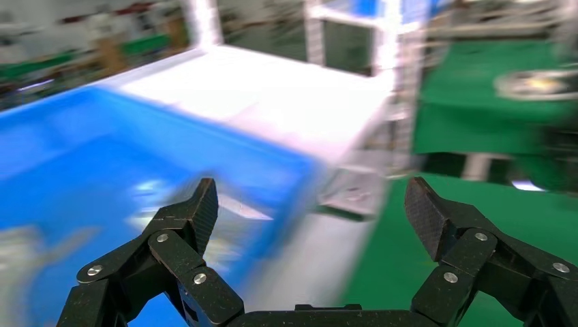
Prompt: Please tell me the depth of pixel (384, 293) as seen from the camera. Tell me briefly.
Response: Looks like 50.7 cm.

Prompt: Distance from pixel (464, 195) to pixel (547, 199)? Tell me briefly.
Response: Roughly 16.2 cm.

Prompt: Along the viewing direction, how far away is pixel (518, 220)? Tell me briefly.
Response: Roughly 60.2 cm.

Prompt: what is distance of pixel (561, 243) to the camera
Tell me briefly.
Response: Roughly 54.5 cm from the viewpoint.

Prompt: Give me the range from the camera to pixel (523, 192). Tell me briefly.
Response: The depth is 66.4 cm.

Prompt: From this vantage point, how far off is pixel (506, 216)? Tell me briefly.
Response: It's roughly 61.5 cm from the lens.

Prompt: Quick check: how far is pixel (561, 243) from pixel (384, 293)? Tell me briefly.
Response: ~35.2 cm

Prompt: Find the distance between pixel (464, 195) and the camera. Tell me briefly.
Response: I'd estimate 67.9 cm.

